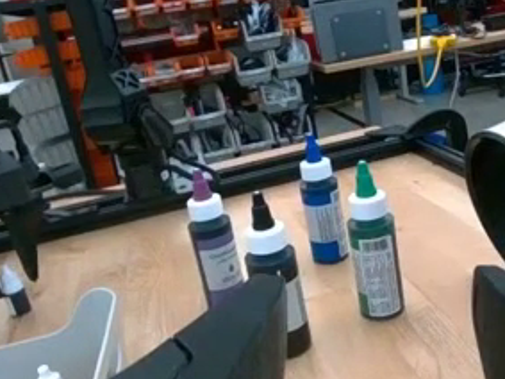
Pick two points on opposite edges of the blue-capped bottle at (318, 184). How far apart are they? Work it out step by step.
Actual size ~ 11.9 cm
Edge pixels: (311, 136), (332, 263)
Size in pixels = sqrt((332 - 311)**2 + (263 - 136)**2) = 129 px
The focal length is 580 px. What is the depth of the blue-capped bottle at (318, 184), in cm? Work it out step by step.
Depth = focal length * actual size / size in pixels = 580 * 11.9 / 129 = 53.5 cm
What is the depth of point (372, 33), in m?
2.38
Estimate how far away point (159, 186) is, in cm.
74.0
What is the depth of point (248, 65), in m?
2.39
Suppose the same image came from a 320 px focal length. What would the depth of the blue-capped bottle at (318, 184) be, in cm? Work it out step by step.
Depth = focal length * actual size / size in pixels = 320 * 11.9 / 129 = 29.5 cm
